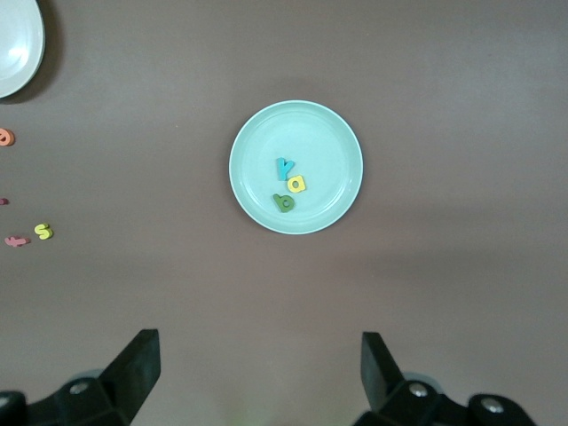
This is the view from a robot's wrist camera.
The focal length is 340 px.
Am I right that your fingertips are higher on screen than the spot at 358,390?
yes
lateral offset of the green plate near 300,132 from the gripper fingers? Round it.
0.04 metres right
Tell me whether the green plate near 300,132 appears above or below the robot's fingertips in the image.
above
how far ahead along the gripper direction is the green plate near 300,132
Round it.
0.37 metres
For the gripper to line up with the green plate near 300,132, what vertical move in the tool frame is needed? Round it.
0.14 metres up
